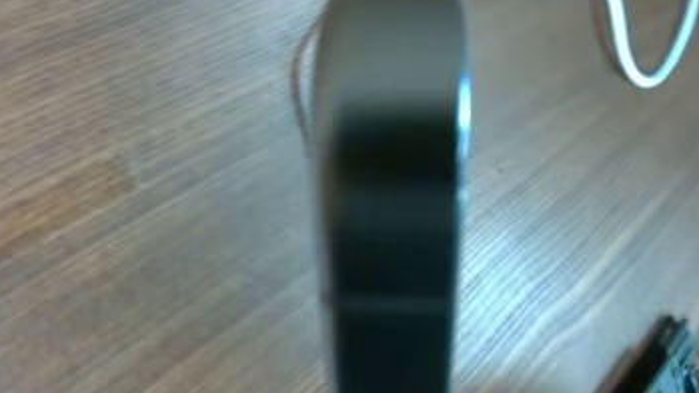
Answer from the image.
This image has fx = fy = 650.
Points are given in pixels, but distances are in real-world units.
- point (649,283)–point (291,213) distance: 38.3 cm
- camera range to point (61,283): 25.1 cm
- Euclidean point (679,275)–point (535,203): 24.8 cm
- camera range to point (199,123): 28.4 cm
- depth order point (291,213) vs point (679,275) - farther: Point (679,275)
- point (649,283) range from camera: 55.1 cm
